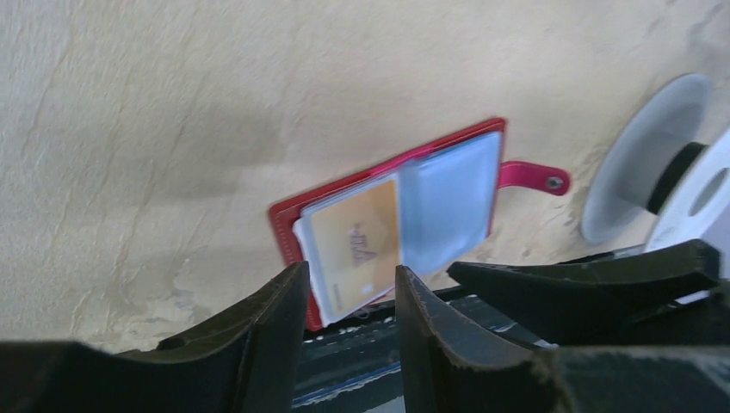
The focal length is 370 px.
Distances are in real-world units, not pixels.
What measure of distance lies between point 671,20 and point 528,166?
0.570ft

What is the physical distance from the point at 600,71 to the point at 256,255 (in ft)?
0.910

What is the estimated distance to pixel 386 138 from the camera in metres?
0.201

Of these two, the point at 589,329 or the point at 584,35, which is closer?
the point at 589,329

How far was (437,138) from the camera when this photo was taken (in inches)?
8.69

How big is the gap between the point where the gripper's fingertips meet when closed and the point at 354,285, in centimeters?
9.0

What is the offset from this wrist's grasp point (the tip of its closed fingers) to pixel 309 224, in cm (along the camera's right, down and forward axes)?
(-2.4, -1.6, 4.6)

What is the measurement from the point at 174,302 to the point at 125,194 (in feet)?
0.208

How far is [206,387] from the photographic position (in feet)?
0.169

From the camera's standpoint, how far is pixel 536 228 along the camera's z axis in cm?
34.7

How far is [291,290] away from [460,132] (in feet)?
0.522

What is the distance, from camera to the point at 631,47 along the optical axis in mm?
281

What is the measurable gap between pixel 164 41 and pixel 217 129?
3.6 centimetres

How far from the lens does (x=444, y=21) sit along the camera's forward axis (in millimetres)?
183

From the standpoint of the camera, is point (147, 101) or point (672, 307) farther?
point (672, 307)

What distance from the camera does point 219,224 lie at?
175 mm

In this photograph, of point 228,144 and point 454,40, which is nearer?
point 228,144

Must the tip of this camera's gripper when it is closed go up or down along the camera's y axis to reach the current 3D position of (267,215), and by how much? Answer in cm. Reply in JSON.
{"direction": "up", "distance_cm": 2.1}

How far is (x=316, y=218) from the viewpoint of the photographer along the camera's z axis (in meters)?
0.196

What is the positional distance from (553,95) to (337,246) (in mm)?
186

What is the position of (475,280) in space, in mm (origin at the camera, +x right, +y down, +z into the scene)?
(61, 42, 216)

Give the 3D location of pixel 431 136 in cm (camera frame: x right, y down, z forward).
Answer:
(3.6, -4.3, 21.8)

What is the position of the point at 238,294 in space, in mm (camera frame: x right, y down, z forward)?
(-73, 46, 201)

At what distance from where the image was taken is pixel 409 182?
0.215m

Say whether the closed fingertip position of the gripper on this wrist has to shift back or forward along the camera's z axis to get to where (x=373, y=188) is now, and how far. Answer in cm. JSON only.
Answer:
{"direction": "forward", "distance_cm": 5.7}

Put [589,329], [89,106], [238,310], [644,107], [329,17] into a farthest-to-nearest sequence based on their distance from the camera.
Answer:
[644,107], [589,329], [329,17], [89,106], [238,310]

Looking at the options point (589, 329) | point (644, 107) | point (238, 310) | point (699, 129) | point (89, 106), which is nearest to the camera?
point (238, 310)
